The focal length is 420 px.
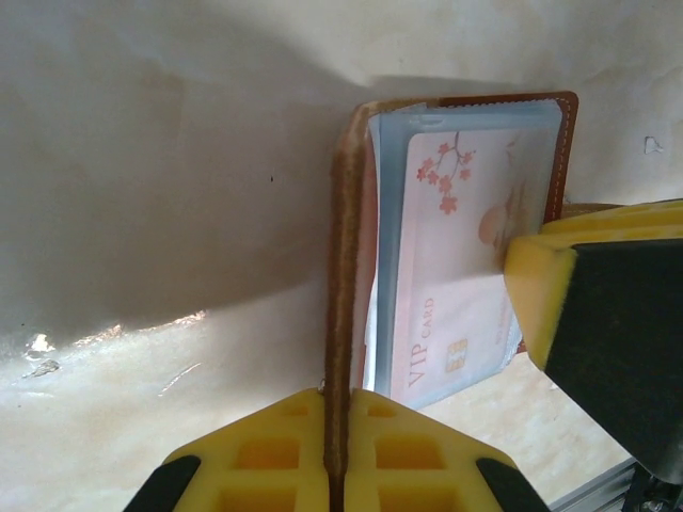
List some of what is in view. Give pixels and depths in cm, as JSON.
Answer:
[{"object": "pale credit card", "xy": [459, 246], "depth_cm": 12.7}]

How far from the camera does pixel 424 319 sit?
5.07 inches

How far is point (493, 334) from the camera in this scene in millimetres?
148

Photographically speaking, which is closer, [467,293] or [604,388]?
[604,388]

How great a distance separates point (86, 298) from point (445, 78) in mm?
113

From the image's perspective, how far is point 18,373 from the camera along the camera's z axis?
99 millimetres

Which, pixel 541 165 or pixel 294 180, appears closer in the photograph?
pixel 294 180

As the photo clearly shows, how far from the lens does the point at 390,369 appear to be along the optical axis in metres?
0.13

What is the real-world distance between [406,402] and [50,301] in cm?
10.5

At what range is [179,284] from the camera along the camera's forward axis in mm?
108

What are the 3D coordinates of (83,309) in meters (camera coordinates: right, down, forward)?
(-0.060, 0.012, 0.100)

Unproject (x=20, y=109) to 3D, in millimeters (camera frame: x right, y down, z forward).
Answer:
(-62, -30, 82)

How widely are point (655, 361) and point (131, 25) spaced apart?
0.13 meters

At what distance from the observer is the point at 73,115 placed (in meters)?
0.09

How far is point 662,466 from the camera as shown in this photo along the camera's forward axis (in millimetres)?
95

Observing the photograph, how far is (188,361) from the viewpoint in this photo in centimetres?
11.7

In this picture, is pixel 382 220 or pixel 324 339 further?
pixel 324 339

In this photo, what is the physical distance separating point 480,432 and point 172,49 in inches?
7.64
